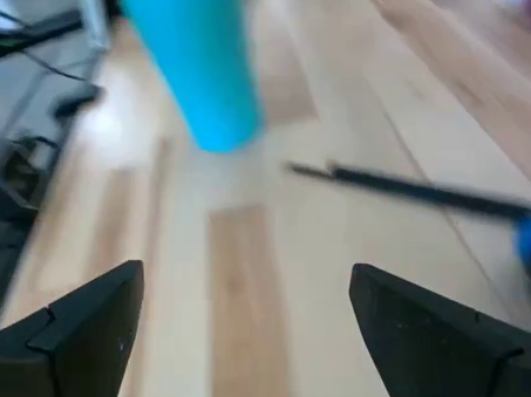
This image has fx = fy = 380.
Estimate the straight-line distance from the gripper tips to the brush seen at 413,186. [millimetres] 153 millimetres.
